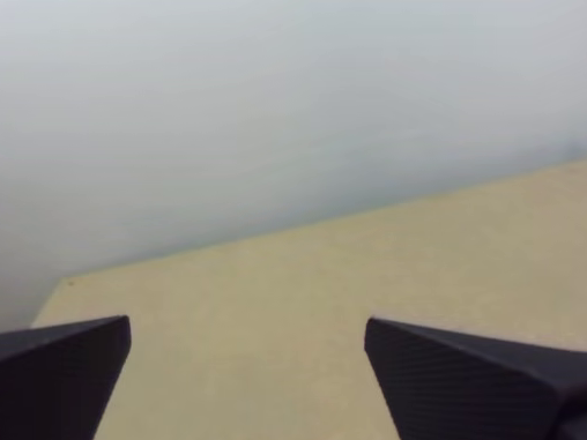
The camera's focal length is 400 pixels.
* **sensor-to-point at 126,178 distance:** 538 mm
* **spatial distance the point at 497,75 to the point at 333,222:** 460 mm
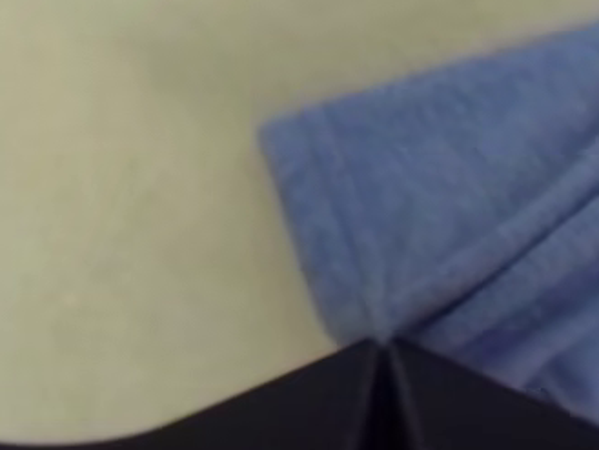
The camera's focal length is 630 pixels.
* **sensor-to-point at 275,82 distance:** 194 mm
* **spatial distance the point at 126,143 to the point at 488,201:** 115 mm
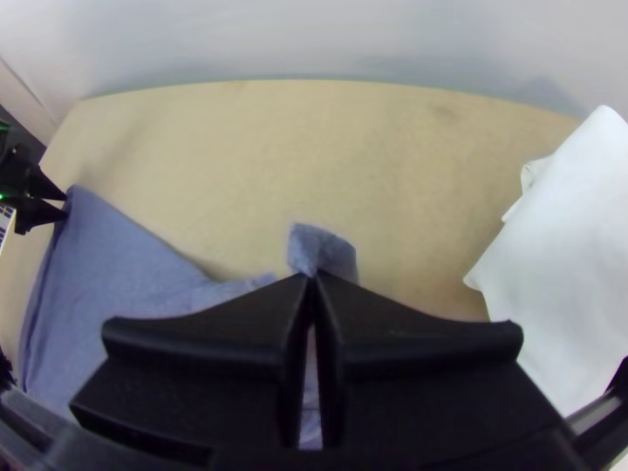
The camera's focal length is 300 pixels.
* **sensor-to-point at 214,46 distance:** 404 mm
* **spatial distance the point at 214,46 to the point at 419,14:** 328 mm
